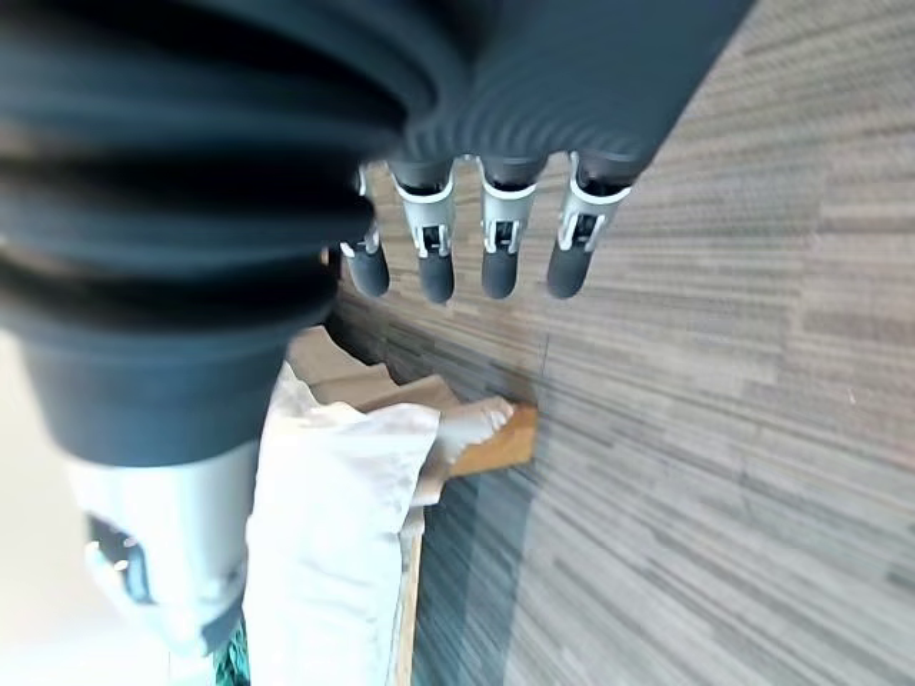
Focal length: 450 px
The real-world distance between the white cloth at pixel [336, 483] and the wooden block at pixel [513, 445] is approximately 37.5 centimeters.
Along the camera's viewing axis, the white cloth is 72.0 centimeters out.
